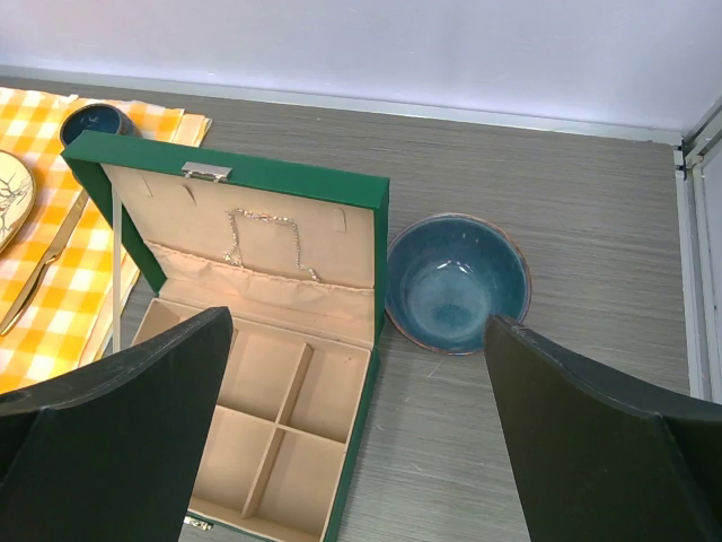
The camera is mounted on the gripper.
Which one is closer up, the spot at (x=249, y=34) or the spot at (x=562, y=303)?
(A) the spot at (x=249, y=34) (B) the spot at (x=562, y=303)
B
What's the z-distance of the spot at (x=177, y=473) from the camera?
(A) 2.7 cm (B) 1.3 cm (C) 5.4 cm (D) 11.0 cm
D
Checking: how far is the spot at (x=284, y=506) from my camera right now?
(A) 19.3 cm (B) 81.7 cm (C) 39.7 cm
C
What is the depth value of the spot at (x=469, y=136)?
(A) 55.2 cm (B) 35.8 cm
A
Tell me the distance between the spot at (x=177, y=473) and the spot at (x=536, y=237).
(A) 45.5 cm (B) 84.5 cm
A
